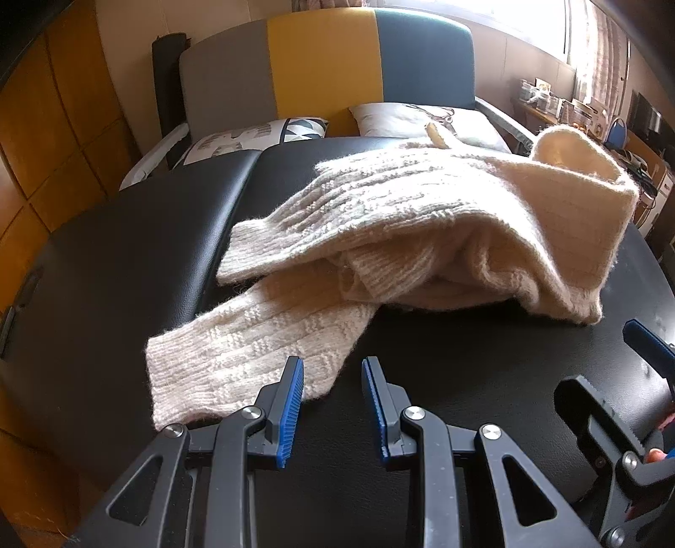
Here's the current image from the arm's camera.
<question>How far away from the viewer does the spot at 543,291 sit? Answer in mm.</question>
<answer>166</answer>
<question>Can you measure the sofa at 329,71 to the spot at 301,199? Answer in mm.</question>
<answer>809</answer>
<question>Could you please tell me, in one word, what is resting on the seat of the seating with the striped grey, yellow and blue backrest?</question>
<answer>Pillows</answer>
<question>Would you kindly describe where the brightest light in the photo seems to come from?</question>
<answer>The window at the top right</answer>
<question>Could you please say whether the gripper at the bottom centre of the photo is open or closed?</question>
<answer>The gripper is open.</answer>
